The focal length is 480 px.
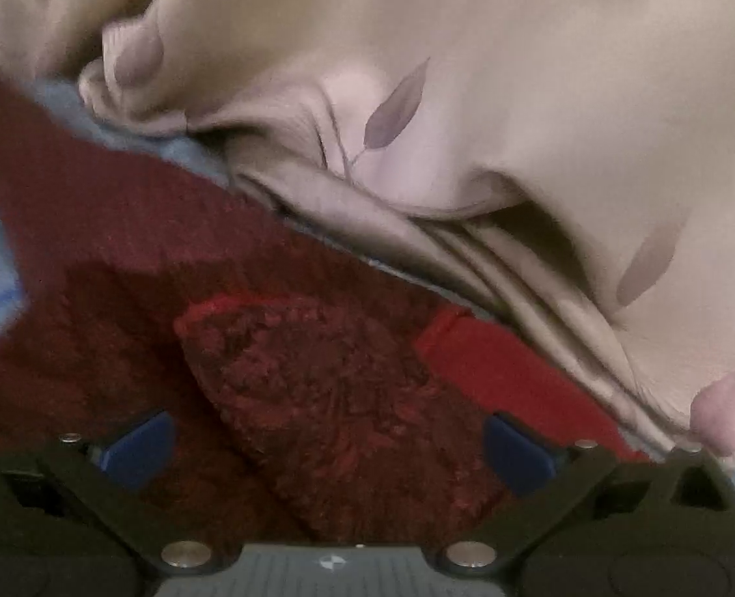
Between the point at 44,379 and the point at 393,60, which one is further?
the point at 393,60

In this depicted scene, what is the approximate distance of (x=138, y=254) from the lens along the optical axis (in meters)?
0.249

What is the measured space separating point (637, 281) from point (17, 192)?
435mm

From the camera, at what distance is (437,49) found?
342 millimetres

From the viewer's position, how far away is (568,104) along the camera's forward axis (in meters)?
0.239

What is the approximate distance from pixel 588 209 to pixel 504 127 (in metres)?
0.071

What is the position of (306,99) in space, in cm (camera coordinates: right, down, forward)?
(-5.0, -17.2, 39.3)

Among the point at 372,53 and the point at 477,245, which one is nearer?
the point at 477,245

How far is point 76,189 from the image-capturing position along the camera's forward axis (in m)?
0.271

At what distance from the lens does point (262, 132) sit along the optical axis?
0.388 m

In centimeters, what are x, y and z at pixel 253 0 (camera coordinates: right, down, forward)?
(-9.1, -25.0, 34.4)

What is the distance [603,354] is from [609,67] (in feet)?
0.620

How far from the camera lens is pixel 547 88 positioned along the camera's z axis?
9.58 inches

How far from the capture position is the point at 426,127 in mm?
338

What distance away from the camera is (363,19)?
1.242 feet

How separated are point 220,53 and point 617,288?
1.223ft

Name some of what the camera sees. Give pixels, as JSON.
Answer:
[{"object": "dark red patterned garment", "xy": [324, 385]}]

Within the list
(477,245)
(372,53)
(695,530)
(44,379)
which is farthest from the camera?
(372,53)
